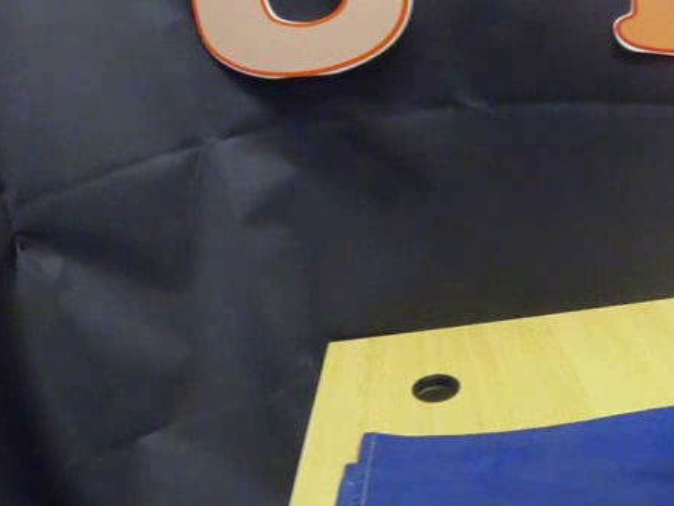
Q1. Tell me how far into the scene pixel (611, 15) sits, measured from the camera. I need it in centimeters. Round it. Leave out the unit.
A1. 39

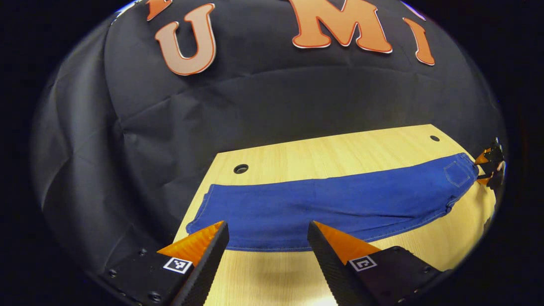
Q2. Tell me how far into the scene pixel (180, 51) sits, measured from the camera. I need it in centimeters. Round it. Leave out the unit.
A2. 34

